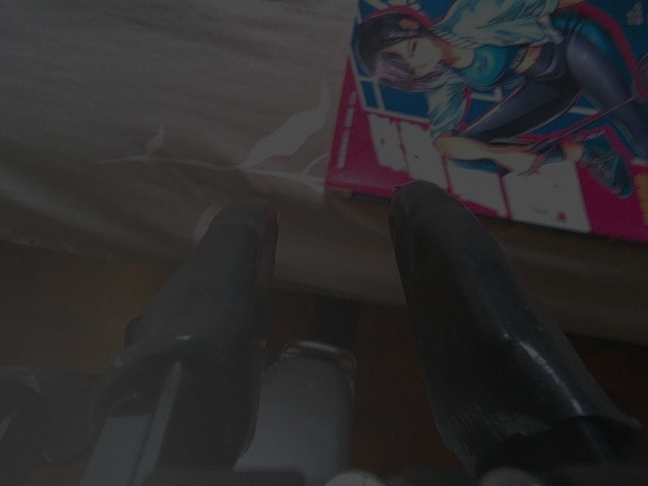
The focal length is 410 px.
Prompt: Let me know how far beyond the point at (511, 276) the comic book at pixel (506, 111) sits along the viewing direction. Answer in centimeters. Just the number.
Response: 13.2

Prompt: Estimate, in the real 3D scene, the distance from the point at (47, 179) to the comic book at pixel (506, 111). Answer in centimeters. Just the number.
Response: 24.5

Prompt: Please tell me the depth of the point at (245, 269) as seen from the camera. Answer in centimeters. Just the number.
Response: 6.5

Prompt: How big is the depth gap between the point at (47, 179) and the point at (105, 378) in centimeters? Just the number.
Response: 16.4

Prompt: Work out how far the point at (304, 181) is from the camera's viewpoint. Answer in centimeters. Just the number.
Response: 20.8

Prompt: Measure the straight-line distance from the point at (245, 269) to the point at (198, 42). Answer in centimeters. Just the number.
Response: 18.9

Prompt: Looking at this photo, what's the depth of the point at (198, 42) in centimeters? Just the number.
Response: 21.1

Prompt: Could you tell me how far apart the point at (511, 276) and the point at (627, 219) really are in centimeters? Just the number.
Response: 16.9

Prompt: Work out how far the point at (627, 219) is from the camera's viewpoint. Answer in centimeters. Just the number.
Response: 18.7

